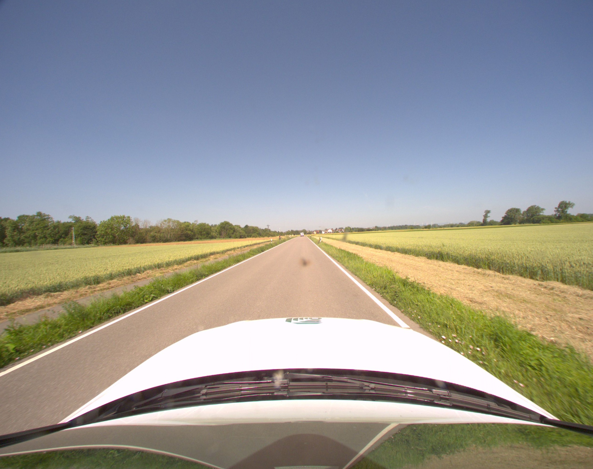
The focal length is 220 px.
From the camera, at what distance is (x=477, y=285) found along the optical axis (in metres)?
7.64

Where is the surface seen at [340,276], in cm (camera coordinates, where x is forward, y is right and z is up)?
(789, 142, -151)

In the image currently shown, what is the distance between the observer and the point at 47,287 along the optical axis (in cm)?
826

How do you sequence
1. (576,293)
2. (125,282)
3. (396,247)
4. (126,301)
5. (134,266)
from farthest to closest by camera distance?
(396,247) > (134,266) > (125,282) > (576,293) > (126,301)

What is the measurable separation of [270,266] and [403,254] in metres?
11.7

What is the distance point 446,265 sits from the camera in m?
11.8

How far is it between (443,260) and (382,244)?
10.4 metres

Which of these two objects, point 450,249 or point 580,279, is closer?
point 580,279

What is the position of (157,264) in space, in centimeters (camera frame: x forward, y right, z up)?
(1443, -932, -199)

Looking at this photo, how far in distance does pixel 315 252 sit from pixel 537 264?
12873 mm

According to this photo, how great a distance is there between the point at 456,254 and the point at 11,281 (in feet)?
70.2

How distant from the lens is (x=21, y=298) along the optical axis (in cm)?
740

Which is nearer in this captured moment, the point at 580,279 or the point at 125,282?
the point at 580,279

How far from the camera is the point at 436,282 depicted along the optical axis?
8175 millimetres

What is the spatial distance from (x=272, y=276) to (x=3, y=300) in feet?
27.6

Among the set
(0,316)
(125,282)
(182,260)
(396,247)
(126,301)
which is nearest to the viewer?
(126,301)

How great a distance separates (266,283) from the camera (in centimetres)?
701

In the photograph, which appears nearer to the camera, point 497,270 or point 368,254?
point 497,270

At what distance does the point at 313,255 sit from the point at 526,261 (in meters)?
10.5

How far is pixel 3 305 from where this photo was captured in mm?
6937

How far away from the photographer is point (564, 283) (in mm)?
7401

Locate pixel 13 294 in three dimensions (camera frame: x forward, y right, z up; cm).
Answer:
(728, -942, -197)

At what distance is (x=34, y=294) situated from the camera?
25.5 ft
